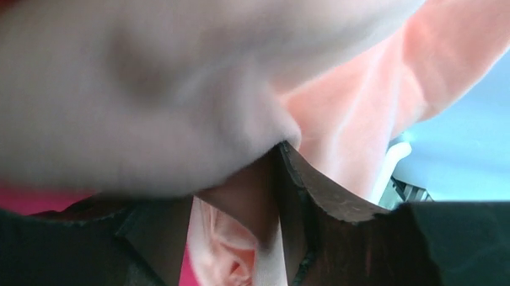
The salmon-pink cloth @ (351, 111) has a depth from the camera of 16.6 centimeters.
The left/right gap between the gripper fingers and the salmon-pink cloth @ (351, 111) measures 5.8 centimeters right.
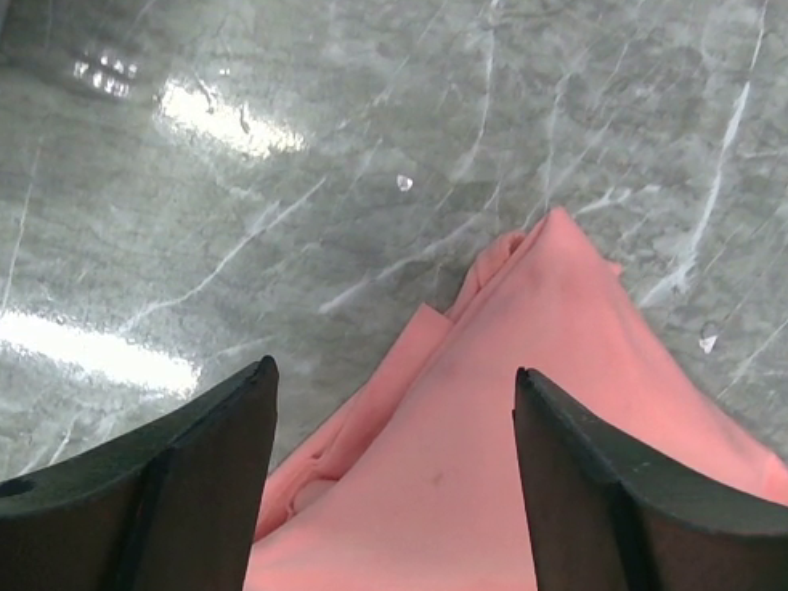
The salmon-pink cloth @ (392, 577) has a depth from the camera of 26.3 centimeters.
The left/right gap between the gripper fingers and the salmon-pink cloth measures 0.6 centimeters left.
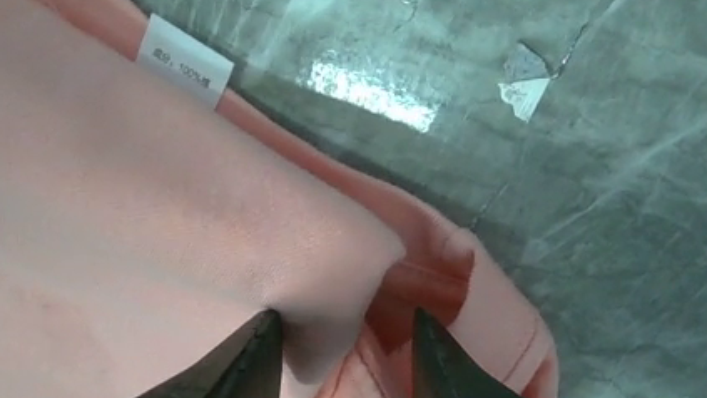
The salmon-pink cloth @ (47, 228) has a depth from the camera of 16.5 centimeters.
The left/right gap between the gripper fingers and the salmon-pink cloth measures 7.5 centimeters left.
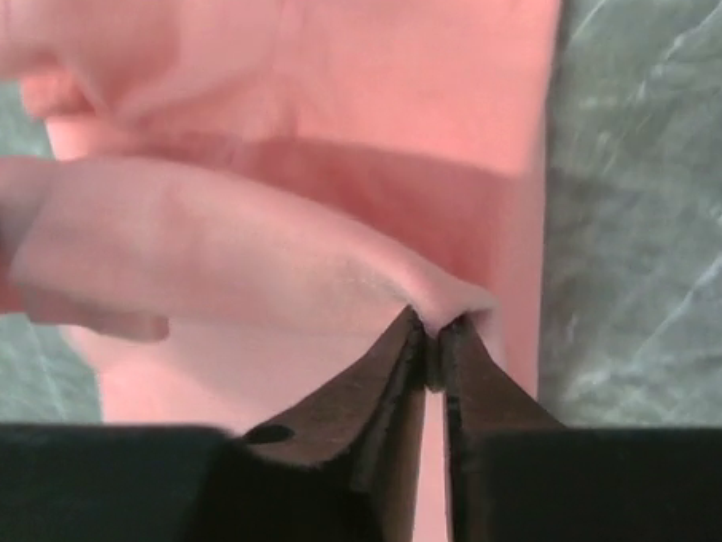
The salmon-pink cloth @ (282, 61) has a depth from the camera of 21.1 centimeters.
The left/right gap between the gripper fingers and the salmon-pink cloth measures 5.4 centimeters left.
